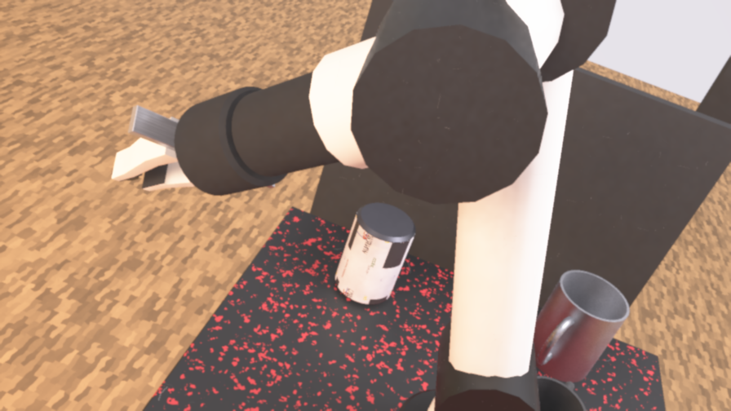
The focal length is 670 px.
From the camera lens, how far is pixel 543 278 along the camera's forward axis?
115.0 centimetres

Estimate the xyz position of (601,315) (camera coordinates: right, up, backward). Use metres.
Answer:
(0.297, -0.139, -0.848)

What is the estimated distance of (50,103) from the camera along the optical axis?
8.189ft

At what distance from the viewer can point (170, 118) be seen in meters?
0.471

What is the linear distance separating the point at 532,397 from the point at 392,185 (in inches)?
12.49

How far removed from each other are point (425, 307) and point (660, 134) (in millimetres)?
435

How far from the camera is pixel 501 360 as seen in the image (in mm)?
560

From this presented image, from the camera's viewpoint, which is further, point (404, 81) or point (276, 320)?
point (276, 320)

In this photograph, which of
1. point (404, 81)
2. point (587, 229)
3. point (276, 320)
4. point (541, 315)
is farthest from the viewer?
point (587, 229)

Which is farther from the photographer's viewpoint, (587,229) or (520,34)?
(587,229)

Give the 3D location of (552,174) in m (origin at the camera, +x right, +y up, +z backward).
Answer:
(0.133, 0.022, -0.479)

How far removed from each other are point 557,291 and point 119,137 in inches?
79.53

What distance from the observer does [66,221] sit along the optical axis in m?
2.020

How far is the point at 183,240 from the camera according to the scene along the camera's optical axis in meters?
2.098

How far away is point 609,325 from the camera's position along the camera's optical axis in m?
0.774

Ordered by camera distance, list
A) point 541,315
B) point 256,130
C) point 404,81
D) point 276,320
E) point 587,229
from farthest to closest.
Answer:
1. point 587,229
2. point 541,315
3. point 276,320
4. point 256,130
5. point 404,81

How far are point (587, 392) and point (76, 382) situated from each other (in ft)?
4.075

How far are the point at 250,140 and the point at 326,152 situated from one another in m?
0.055

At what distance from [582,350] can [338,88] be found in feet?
1.849

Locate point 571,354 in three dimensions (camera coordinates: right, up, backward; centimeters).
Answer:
(24.5, -17.7, -80.2)

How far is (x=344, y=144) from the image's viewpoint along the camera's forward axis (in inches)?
14.65

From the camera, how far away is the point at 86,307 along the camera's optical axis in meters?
1.782

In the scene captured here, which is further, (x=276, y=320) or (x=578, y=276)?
(x=578, y=276)
